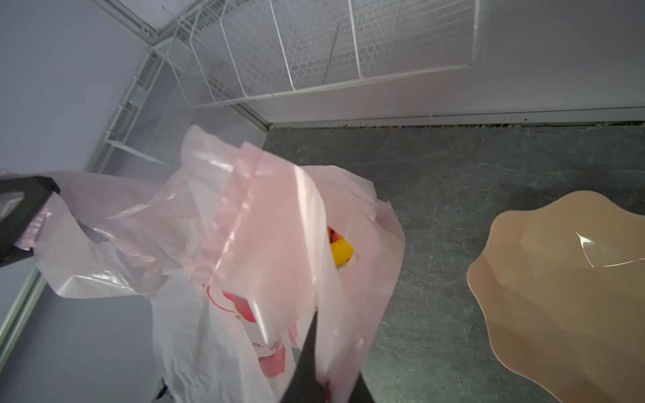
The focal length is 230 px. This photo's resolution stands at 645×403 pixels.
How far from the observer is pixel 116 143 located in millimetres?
518

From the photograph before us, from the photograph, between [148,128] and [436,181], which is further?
[148,128]

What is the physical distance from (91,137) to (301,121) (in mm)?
547

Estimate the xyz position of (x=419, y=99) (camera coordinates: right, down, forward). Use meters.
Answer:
(0.209, -0.198, 0.507)

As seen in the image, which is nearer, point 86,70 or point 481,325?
point 481,325

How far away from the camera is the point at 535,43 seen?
32.5cm

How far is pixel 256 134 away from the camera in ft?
2.959

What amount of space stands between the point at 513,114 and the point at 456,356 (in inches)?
16.81

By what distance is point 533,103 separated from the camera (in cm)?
41.2

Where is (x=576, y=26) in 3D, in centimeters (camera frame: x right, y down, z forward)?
(32.2, -20.3, 29.0)

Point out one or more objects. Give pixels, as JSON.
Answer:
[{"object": "yellow banana", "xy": [341, 252]}]

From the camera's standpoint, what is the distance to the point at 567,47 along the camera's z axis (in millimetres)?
314

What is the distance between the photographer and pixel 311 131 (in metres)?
0.732

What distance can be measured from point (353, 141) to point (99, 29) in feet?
2.158

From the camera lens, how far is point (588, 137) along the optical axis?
36.4cm

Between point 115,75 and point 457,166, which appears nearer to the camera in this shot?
point 457,166

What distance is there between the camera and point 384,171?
1.785 feet

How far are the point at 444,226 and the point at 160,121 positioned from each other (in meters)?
0.661
